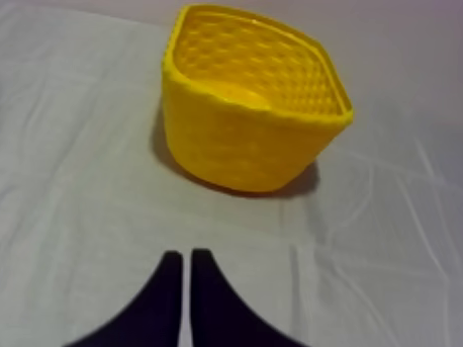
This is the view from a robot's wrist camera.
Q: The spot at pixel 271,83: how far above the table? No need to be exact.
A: Its height is 0.03 meters.
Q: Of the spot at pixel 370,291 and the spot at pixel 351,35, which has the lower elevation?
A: The spot at pixel 370,291 is lower.
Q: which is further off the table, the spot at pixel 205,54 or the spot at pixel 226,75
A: It's the spot at pixel 205,54.
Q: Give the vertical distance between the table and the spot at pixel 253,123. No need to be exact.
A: Its height is 0.09 meters.
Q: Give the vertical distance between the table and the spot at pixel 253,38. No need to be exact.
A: It's 0.08 meters up.
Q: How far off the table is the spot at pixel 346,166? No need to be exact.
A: It's 0.00 meters up.
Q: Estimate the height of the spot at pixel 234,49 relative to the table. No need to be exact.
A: Its height is 0.06 meters.
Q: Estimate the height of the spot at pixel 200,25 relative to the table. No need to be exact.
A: It's 0.08 meters up.
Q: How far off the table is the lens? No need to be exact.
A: The camera is at 0.26 meters.
